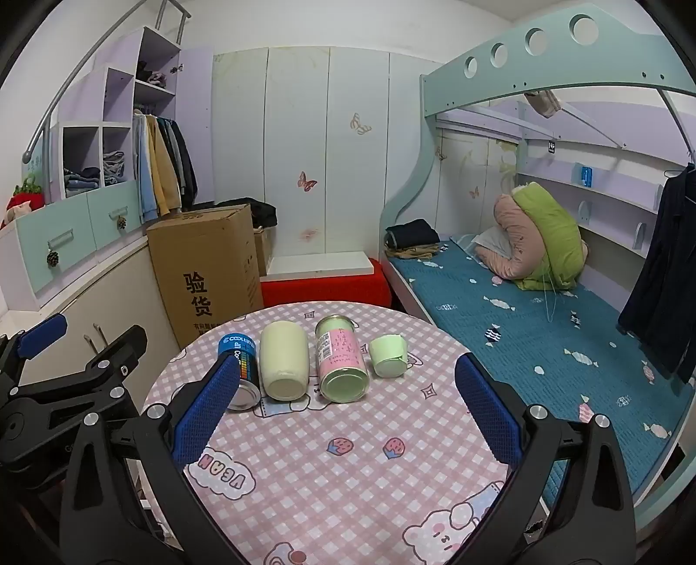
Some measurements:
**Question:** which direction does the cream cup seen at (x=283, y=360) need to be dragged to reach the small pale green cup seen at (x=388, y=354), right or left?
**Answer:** Right.

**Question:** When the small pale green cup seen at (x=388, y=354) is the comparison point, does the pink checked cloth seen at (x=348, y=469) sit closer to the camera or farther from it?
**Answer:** Closer.

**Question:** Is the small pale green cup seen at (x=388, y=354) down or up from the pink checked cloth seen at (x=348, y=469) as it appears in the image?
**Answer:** Up.

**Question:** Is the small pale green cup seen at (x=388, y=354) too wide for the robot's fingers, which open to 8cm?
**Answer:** No.

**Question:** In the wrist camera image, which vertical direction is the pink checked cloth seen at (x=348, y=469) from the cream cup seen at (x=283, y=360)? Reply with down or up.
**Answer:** Down.

